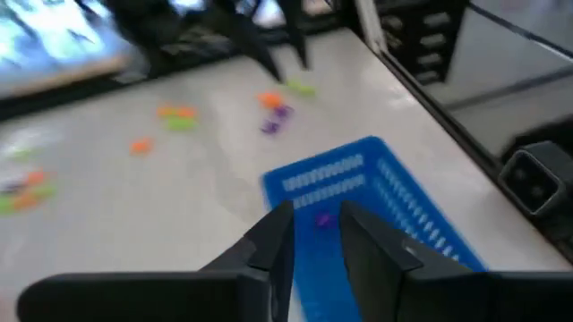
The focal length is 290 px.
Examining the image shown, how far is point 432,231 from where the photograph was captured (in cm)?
20.8

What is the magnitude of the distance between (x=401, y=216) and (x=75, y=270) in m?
0.32

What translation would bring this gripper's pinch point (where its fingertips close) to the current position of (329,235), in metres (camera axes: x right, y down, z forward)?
(0.027, 0.049, 0.164)

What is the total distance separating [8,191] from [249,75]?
0.38 m

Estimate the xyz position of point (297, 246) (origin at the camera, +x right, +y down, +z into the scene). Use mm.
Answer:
(8, 77, 269)

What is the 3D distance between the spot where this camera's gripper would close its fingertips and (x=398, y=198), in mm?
155

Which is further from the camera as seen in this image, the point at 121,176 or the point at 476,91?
the point at 476,91

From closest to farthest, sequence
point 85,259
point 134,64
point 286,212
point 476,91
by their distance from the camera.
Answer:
point 286,212, point 85,259, point 134,64, point 476,91

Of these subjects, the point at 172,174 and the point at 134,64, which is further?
the point at 134,64

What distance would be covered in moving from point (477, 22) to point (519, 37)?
0.33 metres

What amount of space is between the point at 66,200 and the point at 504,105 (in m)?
1.80

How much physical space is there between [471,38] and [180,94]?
219.2 cm

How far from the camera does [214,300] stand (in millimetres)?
36

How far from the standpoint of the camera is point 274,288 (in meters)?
0.06

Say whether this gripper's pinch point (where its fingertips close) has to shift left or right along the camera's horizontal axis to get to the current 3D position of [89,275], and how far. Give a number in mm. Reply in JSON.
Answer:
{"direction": "left", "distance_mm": 35}

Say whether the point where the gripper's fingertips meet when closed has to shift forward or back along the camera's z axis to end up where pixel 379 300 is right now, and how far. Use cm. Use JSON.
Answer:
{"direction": "back", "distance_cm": 4.0}

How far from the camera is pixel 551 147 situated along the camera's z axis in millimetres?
230

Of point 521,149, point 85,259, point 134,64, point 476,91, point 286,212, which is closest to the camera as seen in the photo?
point 286,212

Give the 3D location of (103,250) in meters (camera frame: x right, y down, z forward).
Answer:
(-0.195, 0.091, 0.301)

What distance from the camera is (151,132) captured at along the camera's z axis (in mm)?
425

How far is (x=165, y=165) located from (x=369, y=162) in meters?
0.26

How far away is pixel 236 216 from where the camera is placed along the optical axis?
0.30 meters

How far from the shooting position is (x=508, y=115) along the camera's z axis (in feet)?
4.61

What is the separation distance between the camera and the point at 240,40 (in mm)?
273

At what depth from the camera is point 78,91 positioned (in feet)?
1.73

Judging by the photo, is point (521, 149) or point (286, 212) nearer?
point (286, 212)

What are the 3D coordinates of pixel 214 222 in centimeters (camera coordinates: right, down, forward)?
(-7.8, 6.1, 30.3)
